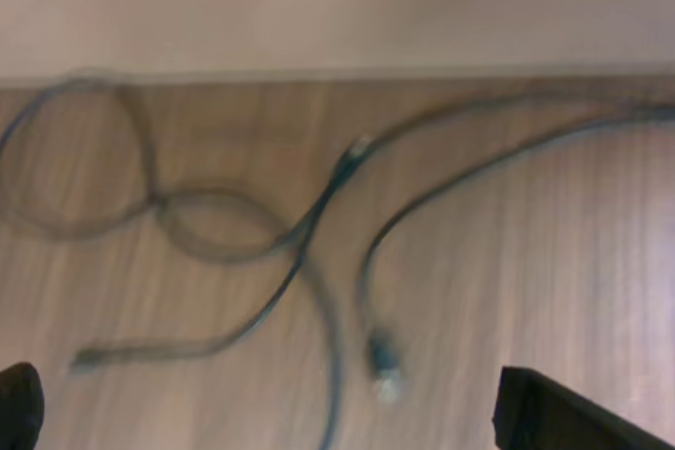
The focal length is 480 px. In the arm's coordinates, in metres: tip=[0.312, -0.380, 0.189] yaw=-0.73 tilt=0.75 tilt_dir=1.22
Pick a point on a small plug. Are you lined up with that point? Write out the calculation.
Small plug: at (381, 353)
Spot straight below the gripper: (391, 358)
Error right in the image ≈ -0.005 m
Error up in the image ≈ 0.003 m
Image right, in the arm's axes = (cos(yaw), sin(yaw)) = (cos(-0.73), sin(-0.73)) = (0.745, -0.667)
Image up, in the arm's axes = (-sin(yaw), cos(yaw)) = (0.667, 0.745)
Move = error right · image right + error up · image up = -0.005 · (0.745, -0.667) + 0.003 · (0.667, 0.745) = (-0.002, 0.006) m
Target = tip + move = (0.312, -0.380) + (-0.002, 0.006) = (0.310, -0.374) m
Length of the move = √((-0.002)² + 0.006²) = 0.006 m
Lined up (within 0.02 m)? 0.006 < 0.02, so yes
